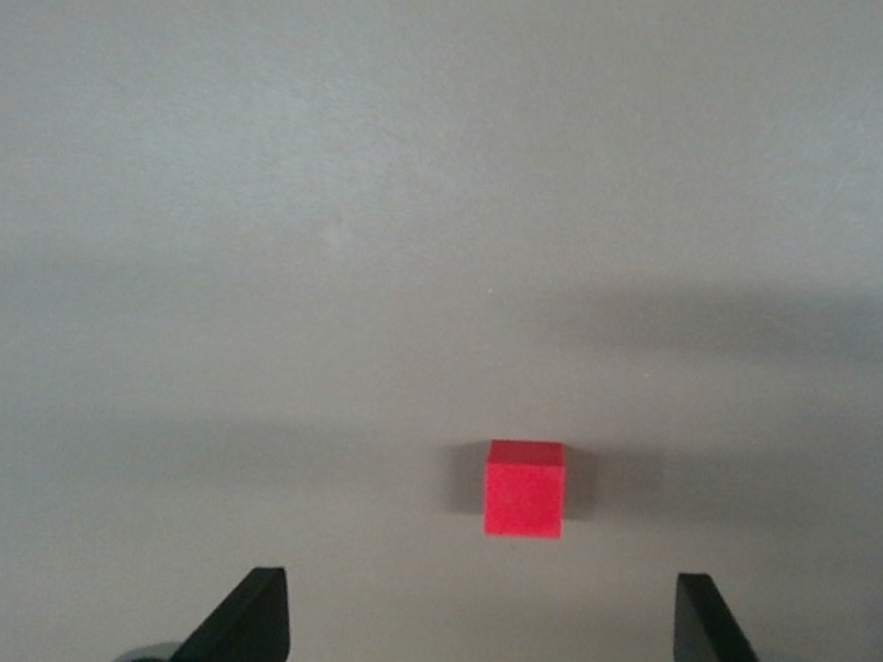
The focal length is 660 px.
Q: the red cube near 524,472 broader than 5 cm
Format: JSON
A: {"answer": false}
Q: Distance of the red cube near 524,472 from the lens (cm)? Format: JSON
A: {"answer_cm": 27.9}
